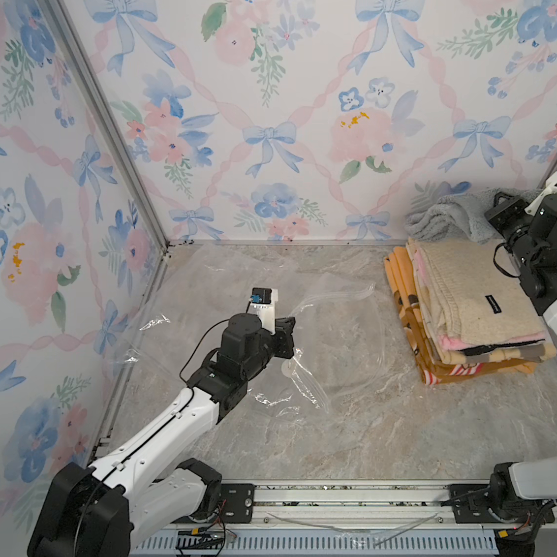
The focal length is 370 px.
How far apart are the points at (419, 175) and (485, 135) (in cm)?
19.4
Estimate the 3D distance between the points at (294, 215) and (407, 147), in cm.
40.3
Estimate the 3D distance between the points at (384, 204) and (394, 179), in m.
0.093
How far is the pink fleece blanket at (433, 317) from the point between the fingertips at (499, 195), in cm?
30.6
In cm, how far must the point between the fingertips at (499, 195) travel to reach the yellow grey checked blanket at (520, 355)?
39.3
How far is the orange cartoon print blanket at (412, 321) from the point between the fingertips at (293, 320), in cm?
36.2
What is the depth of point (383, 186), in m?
1.112
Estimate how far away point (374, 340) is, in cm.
100.5
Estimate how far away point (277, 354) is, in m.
0.743
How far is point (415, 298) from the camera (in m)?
1.034
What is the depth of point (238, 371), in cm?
62.1
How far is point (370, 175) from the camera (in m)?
1.080
